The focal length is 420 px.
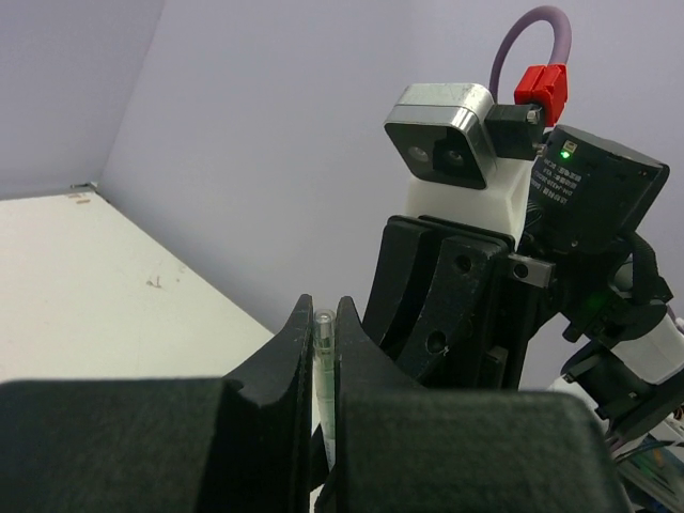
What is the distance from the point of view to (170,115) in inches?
30.81

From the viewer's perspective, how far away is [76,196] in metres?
0.767

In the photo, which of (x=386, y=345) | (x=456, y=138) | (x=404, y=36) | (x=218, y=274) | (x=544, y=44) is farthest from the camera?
(x=218, y=274)

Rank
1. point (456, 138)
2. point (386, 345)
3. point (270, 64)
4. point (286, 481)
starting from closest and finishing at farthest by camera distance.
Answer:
point (286, 481) < point (456, 138) < point (386, 345) < point (270, 64)

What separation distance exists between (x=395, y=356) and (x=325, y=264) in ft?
1.906

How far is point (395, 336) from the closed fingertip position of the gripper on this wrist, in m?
0.046

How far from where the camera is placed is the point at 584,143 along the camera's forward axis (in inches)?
7.92

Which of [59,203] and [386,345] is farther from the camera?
[59,203]

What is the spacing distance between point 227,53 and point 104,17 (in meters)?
0.191

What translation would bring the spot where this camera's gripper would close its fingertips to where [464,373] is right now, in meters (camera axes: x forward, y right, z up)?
(0.030, 0.058, -0.024)

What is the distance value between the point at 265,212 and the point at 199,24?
1.139 ft

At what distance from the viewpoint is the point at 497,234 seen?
0.177 meters

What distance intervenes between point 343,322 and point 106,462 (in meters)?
0.096

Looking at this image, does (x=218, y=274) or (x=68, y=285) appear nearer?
(x=68, y=285)

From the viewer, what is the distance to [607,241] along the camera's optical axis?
0.704ft

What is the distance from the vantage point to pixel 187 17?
0.728 metres

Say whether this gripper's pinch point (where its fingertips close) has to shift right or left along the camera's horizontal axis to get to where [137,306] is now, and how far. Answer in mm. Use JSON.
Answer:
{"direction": "left", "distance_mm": 315}

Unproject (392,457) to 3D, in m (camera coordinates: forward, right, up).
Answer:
(0.033, 0.004, -0.016)

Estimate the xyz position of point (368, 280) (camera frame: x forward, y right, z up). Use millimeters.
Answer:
(740, 35, -37)

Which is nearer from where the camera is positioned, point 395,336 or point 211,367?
point 395,336

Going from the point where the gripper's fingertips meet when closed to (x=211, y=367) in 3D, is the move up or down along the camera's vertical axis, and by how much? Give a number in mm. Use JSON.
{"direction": "down", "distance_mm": 135}

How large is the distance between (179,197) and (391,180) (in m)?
0.425

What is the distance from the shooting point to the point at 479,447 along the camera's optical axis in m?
0.031

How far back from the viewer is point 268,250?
0.784m

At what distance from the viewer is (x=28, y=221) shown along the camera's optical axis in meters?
0.648

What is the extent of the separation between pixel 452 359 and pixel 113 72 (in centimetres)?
81.3

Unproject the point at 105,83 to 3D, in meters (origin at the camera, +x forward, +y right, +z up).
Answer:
(0.731, -0.432, 0.312)
